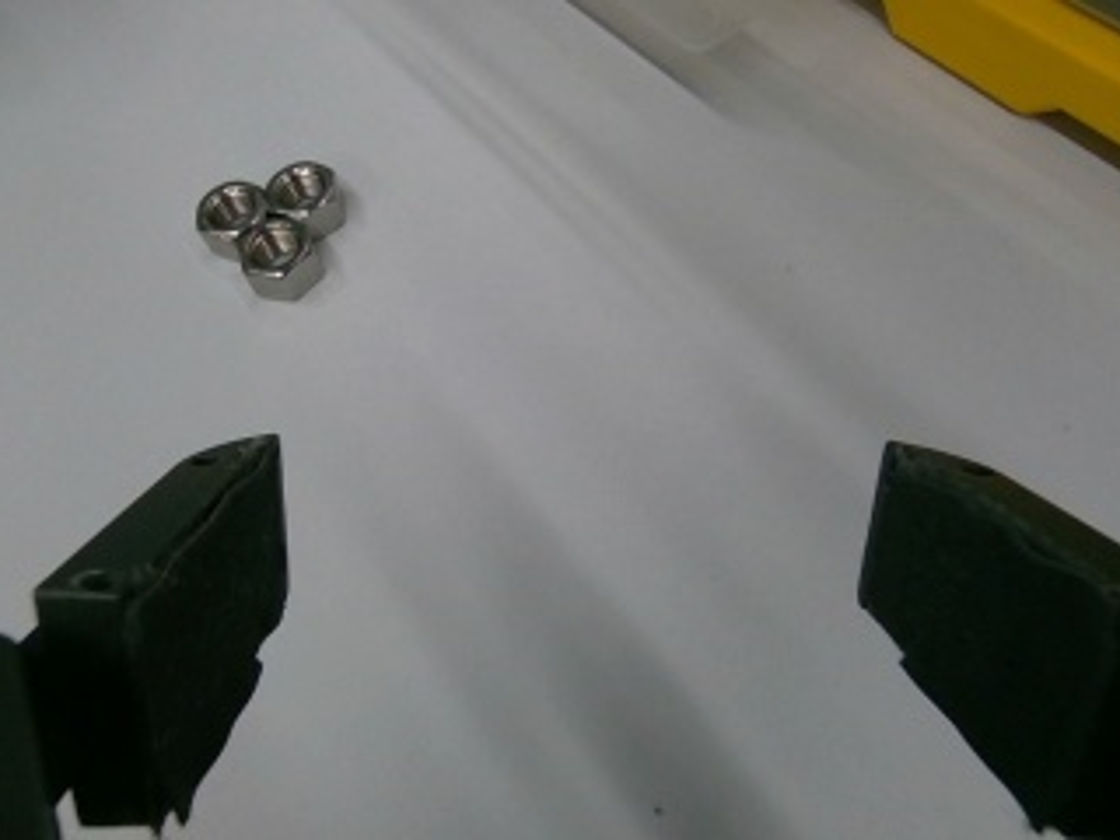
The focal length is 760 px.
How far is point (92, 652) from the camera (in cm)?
6.4
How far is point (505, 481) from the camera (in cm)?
19.3
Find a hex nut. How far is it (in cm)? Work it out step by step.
Pixel: (236, 204)
Opposite edges: (210, 244), (250, 182)
Size in the image = √((250 - 210)² + (244 - 182)²) = 74 px
Real size ≈ 2.3 cm
Distance = focal length · real size / size in the image = 760 · 2.3 / 74 = 23.6 cm
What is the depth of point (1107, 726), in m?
0.066
